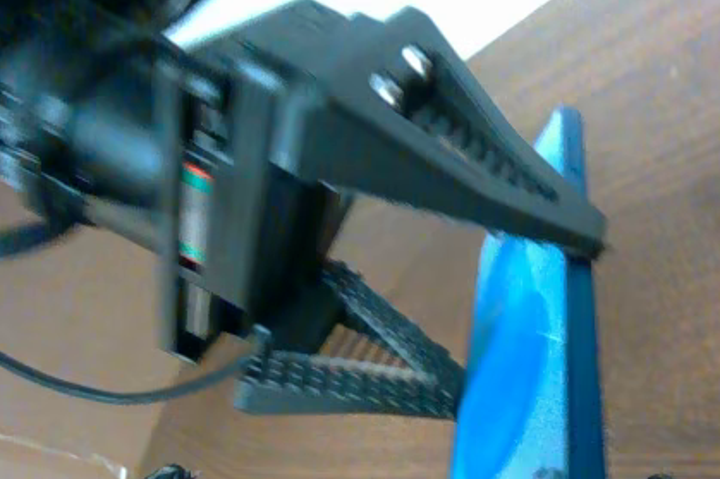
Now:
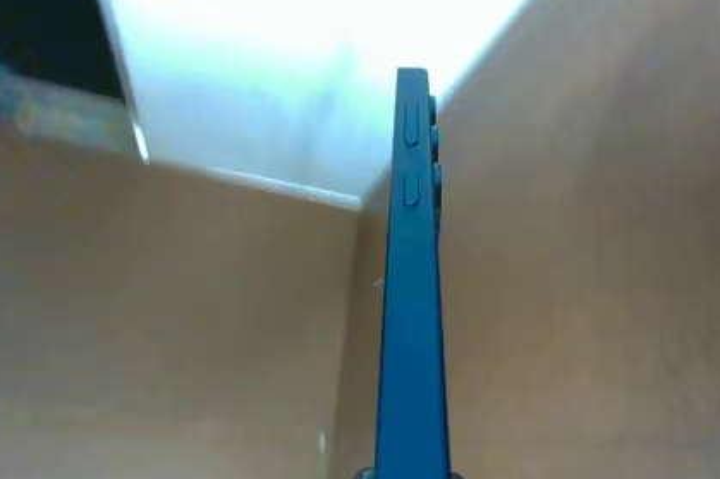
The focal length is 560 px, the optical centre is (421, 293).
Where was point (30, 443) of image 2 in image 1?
out of view
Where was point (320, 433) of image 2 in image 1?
[123, 465]
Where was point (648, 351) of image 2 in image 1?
hidden
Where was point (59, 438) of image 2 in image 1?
out of view
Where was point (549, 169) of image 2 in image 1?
hidden
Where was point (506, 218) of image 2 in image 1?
[417, 239]
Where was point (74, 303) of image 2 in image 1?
out of view
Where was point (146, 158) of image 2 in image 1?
hidden
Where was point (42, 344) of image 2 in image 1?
out of view
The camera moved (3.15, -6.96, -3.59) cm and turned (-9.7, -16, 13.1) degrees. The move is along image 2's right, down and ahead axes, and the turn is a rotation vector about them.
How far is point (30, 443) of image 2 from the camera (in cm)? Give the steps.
In image 1: out of view, so can't triangulate
Estimated depth ≈ 78.3 cm
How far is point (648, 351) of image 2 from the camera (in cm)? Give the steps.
In image 1: hidden, so can't triangulate
Estimated depth ≈ 28.5 cm
